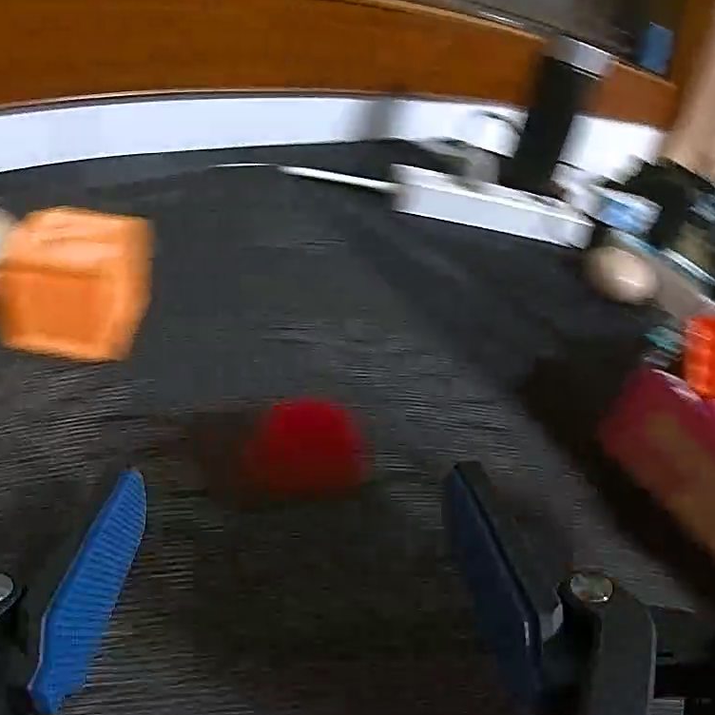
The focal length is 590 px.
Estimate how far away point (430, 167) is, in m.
0.595
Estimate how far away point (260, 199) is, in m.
0.441
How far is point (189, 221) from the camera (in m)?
0.398
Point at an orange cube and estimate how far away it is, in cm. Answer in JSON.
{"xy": [75, 273], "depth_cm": 25.0}
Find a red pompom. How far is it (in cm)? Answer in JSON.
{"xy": [308, 445], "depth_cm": 22.2}
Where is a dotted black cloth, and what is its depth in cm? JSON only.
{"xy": [292, 706], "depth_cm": 16.1}
